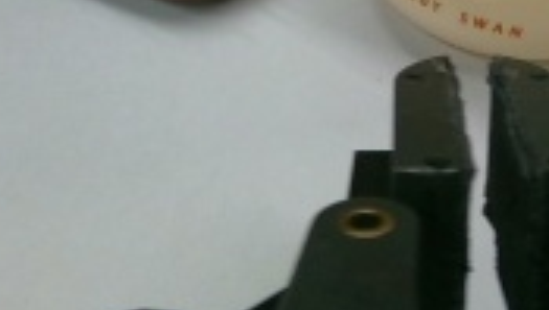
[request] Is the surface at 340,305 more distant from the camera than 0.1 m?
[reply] no
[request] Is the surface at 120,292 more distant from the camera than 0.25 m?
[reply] no
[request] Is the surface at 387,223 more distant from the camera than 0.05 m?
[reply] yes
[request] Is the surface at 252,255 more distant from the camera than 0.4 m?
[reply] no
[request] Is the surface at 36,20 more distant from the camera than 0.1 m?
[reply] yes
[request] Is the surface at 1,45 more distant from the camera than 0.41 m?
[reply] no
